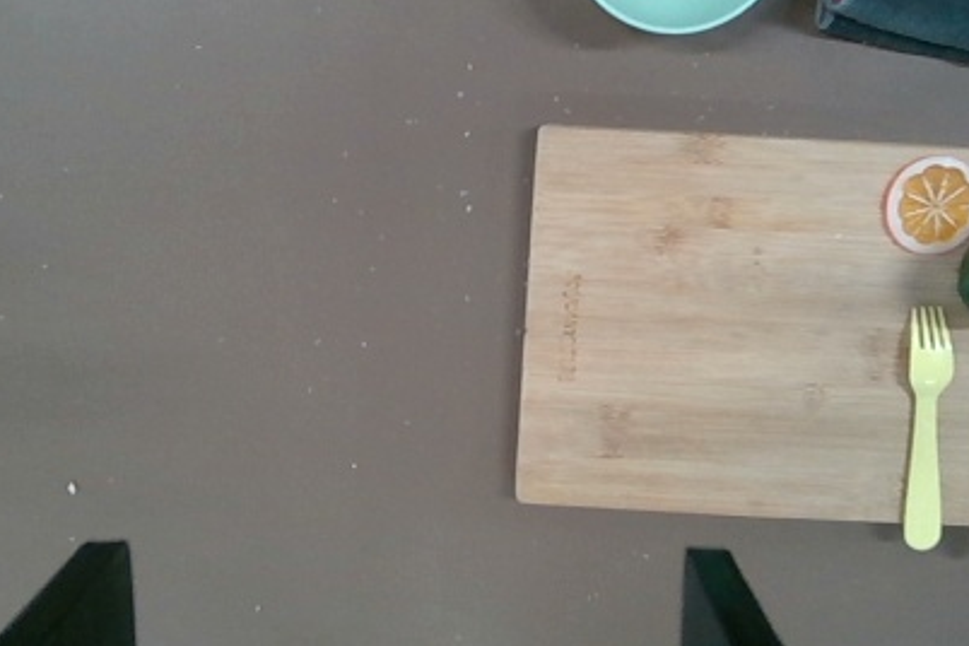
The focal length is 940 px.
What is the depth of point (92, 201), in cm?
57.2
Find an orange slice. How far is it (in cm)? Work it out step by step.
Position in the image: (936, 201)
Edge pixels: (935, 157), (935, 251)
Size in the image = 251 - 157 = 94 px
Actual size ≈ 5.5 cm
Distance from the camera = focal length · actual size / size in the image = 940 · 5.5 / 94 = 55.0 cm
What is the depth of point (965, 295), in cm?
52.2
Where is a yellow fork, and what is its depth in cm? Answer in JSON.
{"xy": [931, 365], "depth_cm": 55.1}
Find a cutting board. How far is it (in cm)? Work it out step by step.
Position in the image: (721, 288)
Edge pixels: (797, 516), (818, 140)
Size in the image = √((818 - 797)² + (516 - 140)²) = 377 px
Actual size ≈ 23.6 cm
Distance from the camera = focal length · actual size / size in the image = 940 · 23.6 / 377 = 58.8 cm
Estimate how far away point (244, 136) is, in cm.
56.2
